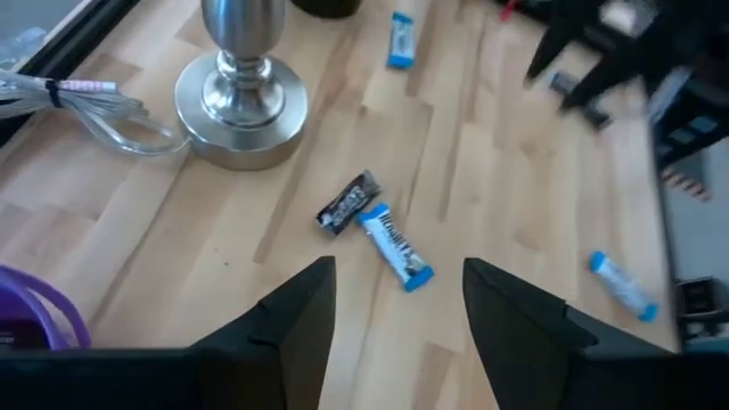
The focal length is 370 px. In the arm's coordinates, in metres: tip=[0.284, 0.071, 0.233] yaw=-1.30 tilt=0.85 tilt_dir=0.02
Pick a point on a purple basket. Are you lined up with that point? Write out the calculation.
Purple basket: at (14, 286)
Going straight down, the gripper lands at: (303, 351)
Error right in the image ~ -0.160 m
Error up in the image ~ 0.015 m
Image right, in the arm's axes = (cos(yaw), sin(yaw)) = (cos(-1.30), sin(-1.30)) = (0.267, -0.964)
Image up, in the arm's axes = (-sin(yaw), cos(yaw)) = (0.964, 0.267)
Move = error right * image right + error up * image up = -0.160 * (0.267, -0.964) + 0.015 * (0.964, 0.267) = (-0.028, 0.158) m
Target = tip + move = (0.284, 0.071) + (-0.028, 0.158) = (0.256, 0.229) m
Distance to move = sqrt((-0.028)**2 + 0.158**2) = 0.160 m
Lined up (within 0.02 m)? 0.160 >= 0.02, so no
